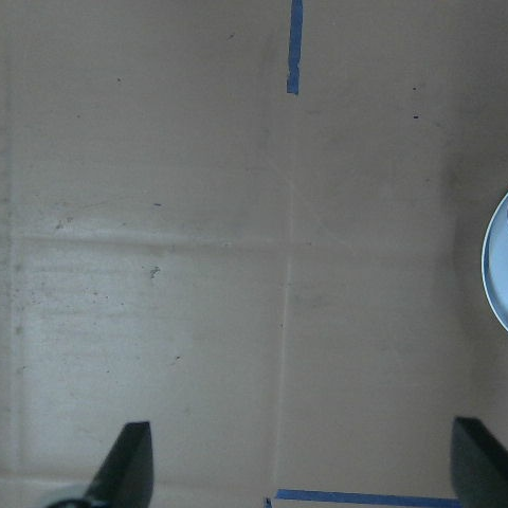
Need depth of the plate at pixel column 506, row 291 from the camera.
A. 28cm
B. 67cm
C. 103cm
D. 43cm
D
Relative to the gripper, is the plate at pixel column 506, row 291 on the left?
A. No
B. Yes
A
